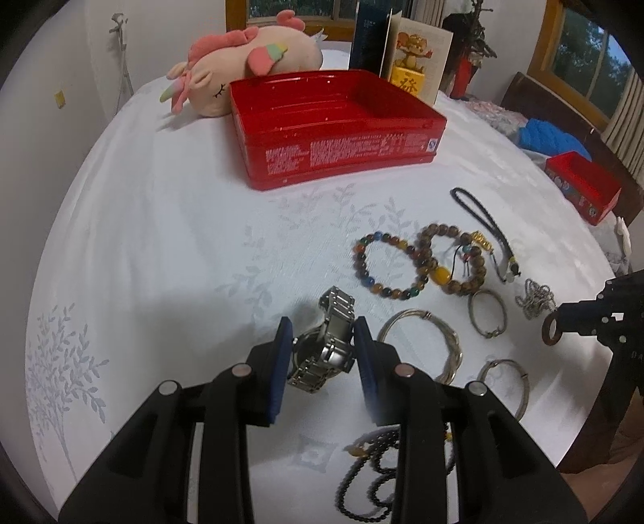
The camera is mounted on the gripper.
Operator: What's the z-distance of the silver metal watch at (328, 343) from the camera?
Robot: about 108 mm
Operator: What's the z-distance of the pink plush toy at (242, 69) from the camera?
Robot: about 287 mm
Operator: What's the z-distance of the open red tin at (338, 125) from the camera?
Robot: about 208 mm
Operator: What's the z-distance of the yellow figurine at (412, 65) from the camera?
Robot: about 353 mm
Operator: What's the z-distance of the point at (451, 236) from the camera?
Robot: about 223 mm
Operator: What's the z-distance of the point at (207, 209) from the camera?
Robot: about 228 mm
